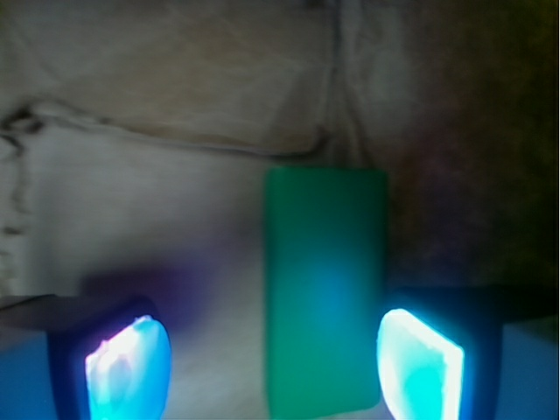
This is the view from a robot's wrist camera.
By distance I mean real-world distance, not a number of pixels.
[request] How far are pixel (303, 76) and pixel (286, 100) from each other?
[reply] 8mm
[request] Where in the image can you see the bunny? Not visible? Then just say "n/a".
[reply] n/a
